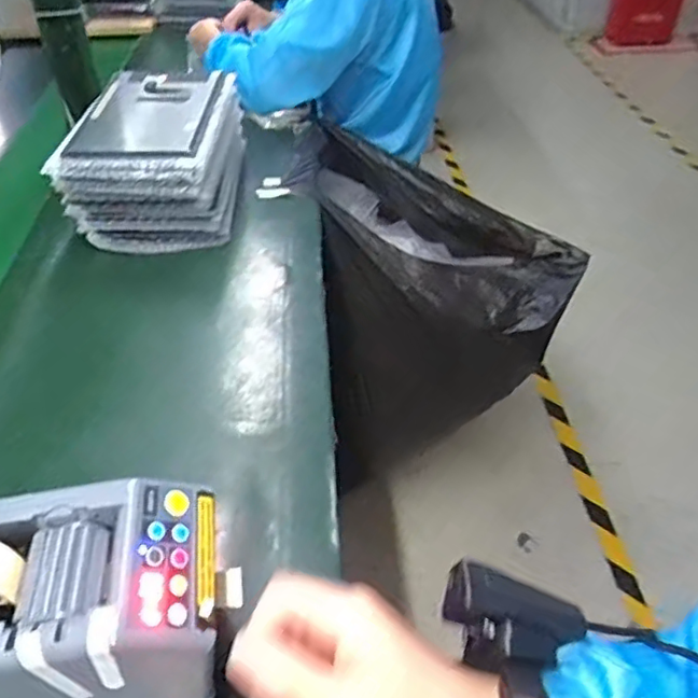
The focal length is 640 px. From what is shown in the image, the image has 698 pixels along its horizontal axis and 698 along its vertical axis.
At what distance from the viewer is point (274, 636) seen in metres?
0.29

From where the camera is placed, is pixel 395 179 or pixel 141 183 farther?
pixel 395 179

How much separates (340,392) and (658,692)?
3.472ft

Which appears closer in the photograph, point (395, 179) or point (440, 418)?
point (395, 179)

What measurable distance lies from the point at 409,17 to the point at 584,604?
1.17 meters

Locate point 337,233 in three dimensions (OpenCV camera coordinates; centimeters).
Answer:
(-1.7, -17.8, 97.9)

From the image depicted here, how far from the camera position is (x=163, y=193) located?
78.2 cm

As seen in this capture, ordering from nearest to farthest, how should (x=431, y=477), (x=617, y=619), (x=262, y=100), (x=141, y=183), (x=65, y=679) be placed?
(x=65, y=679) < (x=141, y=183) < (x=262, y=100) < (x=617, y=619) < (x=431, y=477)

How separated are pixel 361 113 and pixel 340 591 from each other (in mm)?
1192

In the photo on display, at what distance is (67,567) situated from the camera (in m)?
0.36

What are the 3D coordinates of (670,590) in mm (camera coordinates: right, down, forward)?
(679, 511, 1347)

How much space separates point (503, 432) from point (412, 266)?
52.1 centimetres

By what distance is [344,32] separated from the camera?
1.15 meters

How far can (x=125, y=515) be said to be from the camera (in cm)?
38.3

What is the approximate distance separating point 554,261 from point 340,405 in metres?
0.54

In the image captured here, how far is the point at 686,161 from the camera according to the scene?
2540mm

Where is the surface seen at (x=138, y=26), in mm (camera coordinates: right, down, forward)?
(-523, -801, 1583)

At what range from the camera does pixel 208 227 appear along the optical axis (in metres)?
0.82

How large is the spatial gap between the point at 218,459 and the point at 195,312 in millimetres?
228

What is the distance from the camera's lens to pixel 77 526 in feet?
1.27

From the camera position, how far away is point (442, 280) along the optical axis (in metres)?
1.15

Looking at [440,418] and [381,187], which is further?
[440,418]

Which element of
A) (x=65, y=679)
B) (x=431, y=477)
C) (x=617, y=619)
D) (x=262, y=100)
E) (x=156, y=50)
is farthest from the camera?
(x=156, y=50)
